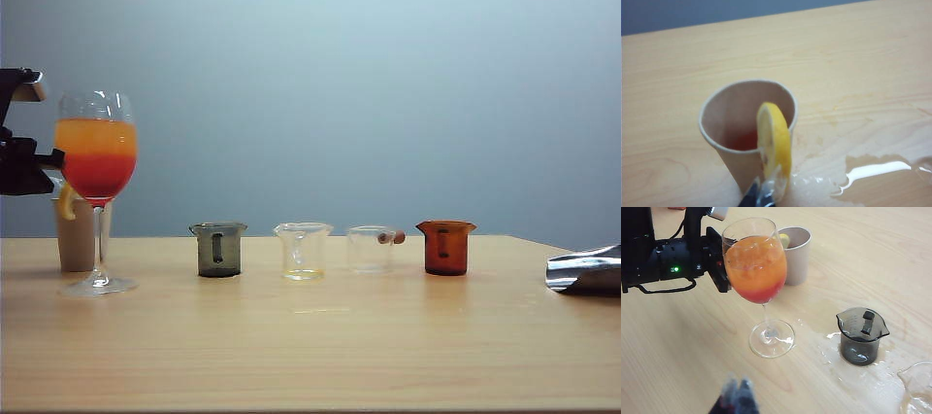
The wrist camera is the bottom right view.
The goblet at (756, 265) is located 7.9 inches from the end effector's fingertips.
